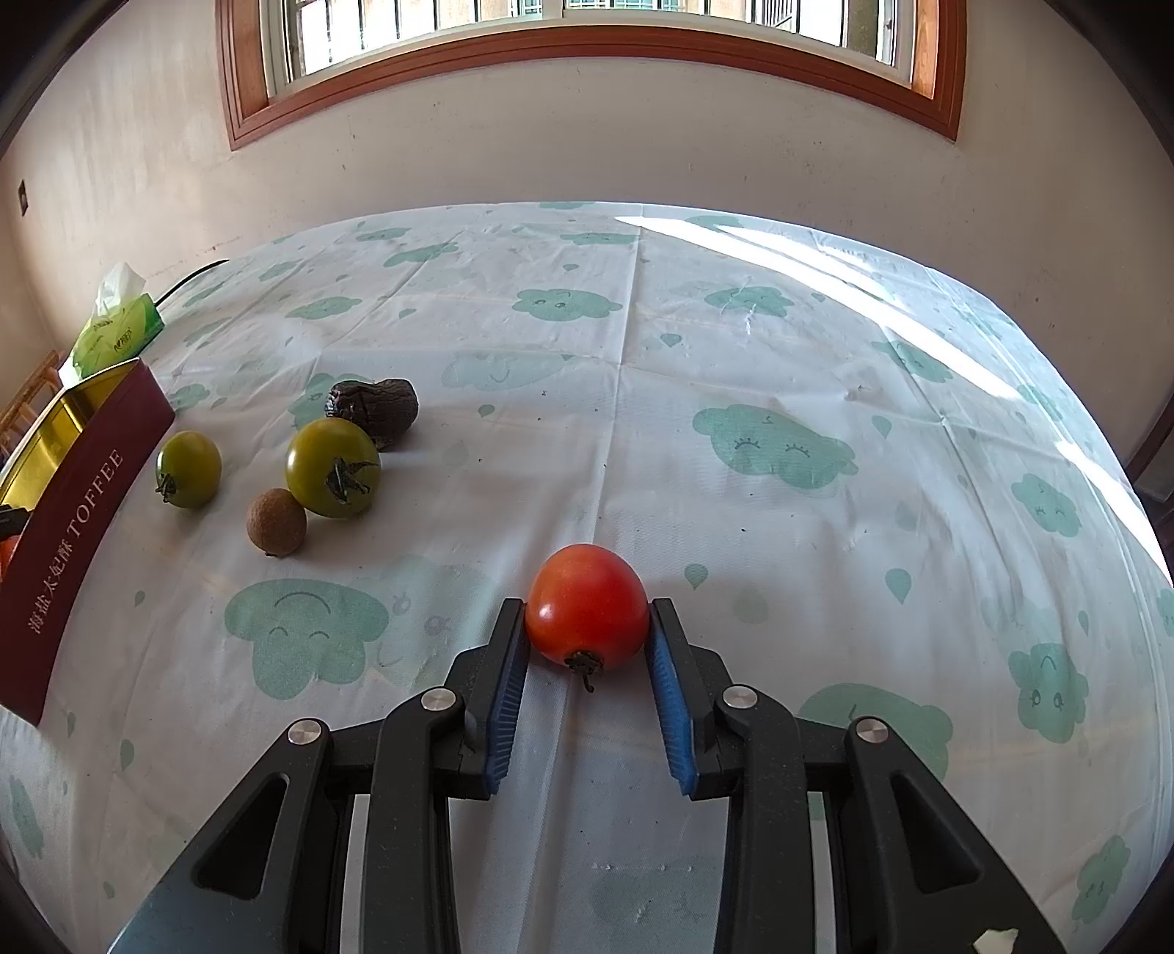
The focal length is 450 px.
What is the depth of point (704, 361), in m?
0.211
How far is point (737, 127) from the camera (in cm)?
54.2
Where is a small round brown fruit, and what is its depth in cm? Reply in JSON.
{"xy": [275, 525], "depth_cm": 13.1}
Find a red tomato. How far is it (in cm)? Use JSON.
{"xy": [588, 604], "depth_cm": 10.3}
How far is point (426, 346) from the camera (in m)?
0.225
